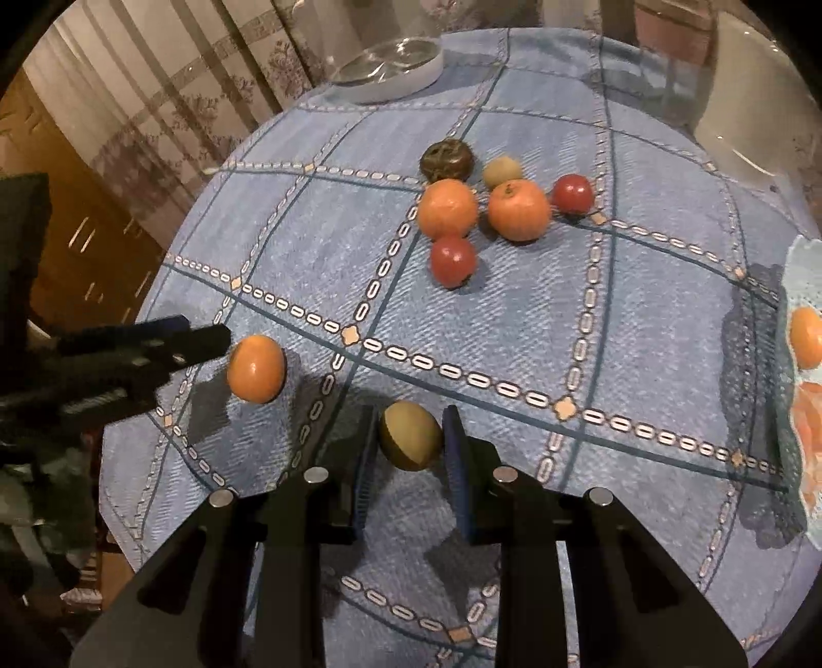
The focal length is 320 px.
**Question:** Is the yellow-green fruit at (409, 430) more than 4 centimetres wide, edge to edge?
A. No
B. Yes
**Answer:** A

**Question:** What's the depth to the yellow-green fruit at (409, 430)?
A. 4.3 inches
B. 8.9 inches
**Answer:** A

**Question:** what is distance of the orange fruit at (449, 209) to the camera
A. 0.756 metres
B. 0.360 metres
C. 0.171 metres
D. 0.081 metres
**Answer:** C

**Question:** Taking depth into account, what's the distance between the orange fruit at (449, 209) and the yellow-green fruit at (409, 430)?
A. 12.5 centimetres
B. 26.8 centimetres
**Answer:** A

